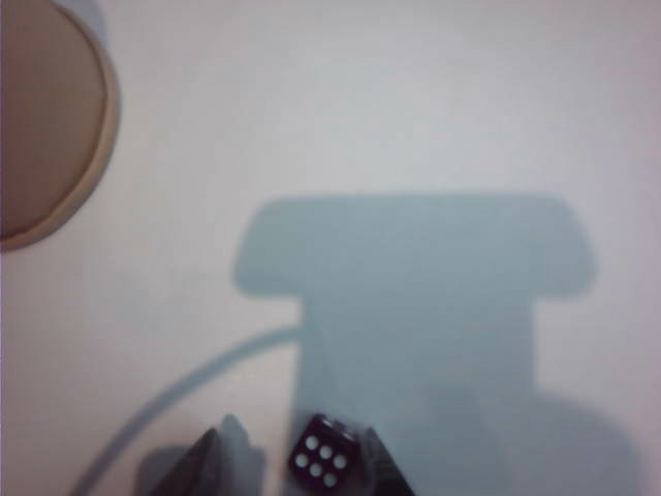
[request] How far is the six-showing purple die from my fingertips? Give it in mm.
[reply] 11
